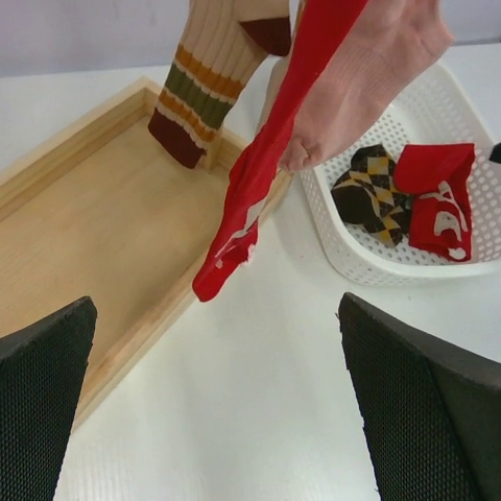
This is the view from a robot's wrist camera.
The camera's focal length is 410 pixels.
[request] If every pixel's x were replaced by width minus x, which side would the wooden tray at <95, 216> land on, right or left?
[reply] right
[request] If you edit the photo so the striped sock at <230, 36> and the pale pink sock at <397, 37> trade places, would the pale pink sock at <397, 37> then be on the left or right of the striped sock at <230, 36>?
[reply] left
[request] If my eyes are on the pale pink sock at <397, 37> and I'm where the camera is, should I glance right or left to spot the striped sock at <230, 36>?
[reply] left
